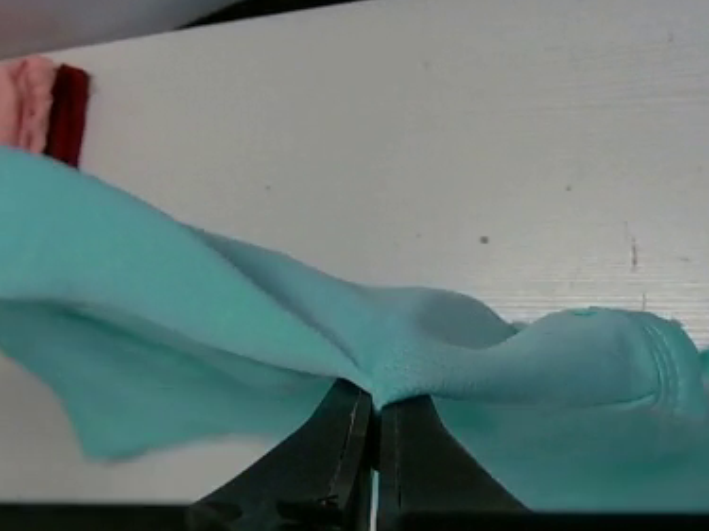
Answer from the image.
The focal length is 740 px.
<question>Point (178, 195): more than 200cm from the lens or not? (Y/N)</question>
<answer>N</answer>
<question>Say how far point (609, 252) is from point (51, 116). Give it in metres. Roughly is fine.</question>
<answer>0.56m</answer>
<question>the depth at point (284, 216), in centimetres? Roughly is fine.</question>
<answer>65cm</answer>
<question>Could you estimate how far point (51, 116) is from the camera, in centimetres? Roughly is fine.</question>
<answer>77cm</answer>
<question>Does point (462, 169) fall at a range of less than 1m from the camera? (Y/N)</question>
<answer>Y</answer>
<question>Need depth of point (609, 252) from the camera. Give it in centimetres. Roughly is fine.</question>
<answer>52cm</answer>
